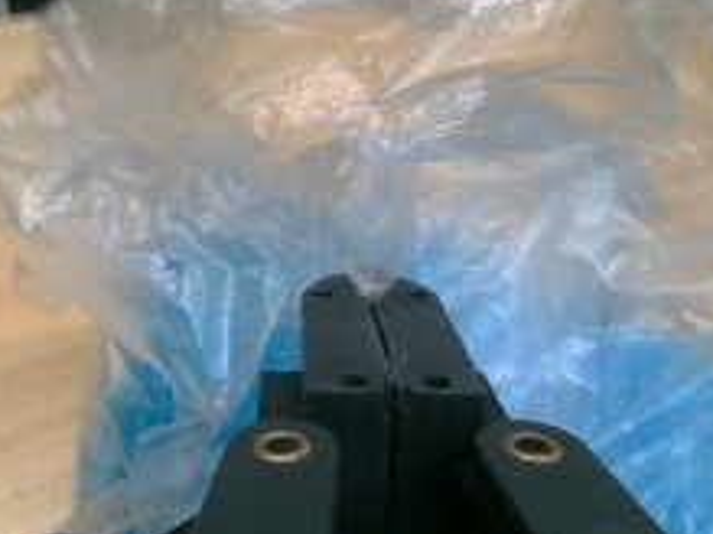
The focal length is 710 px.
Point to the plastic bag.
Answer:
(512, 232)

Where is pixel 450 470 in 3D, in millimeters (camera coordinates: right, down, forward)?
(10, 23, 79)

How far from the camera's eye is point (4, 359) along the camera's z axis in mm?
211

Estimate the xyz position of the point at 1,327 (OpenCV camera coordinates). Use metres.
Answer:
(-0.116, 0.020, 0.221)

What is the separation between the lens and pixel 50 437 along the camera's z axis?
192mm

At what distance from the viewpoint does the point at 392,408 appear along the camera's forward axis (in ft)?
0.273

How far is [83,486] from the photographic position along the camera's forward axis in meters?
0.181

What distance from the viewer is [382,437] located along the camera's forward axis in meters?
0.081

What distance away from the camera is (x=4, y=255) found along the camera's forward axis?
24.7cm

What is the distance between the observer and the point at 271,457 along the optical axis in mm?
69

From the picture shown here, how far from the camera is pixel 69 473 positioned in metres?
0.184
